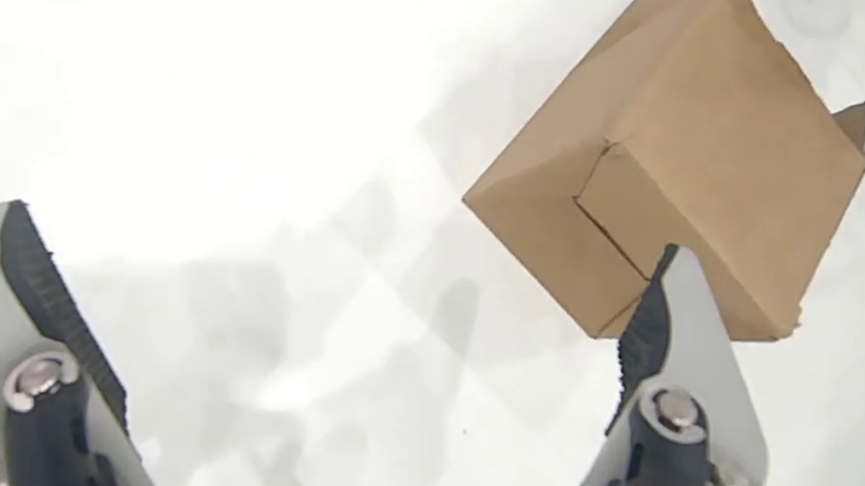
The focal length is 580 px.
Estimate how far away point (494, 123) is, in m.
0.234
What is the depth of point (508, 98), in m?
0.238
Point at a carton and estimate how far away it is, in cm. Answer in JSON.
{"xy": [689, 173], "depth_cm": 15.5}
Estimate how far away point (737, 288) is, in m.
0.154
